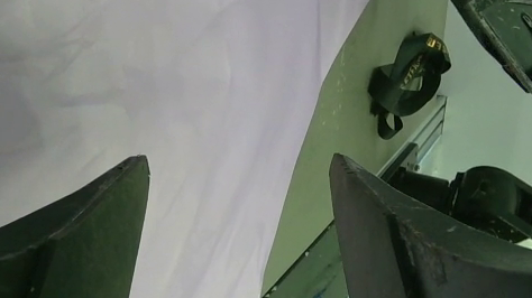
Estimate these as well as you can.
**Question:** How far is the paper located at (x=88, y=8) laterally from where the fingertips are? Reply in plain English.
**Answer:** 5.6 cm to the left or so.

**Question:** What's the along-axis gap between the gripper tips and the paper? Reply in plain English.
**Answer:** Looks like 5.3 cm.

